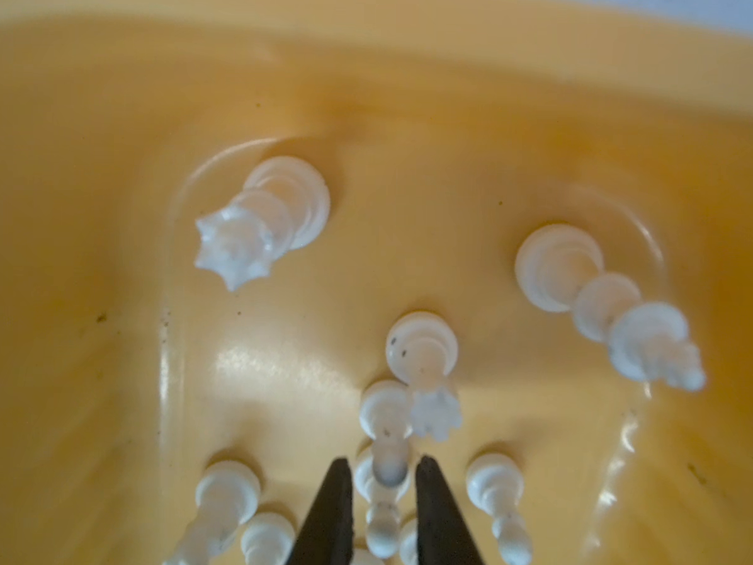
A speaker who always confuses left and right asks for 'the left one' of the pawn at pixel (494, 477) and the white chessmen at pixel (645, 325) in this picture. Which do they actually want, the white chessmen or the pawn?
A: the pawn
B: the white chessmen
B: the white chessmen
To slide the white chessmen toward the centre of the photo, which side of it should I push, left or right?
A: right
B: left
A: right
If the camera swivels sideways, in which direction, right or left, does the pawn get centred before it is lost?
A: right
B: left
A: right
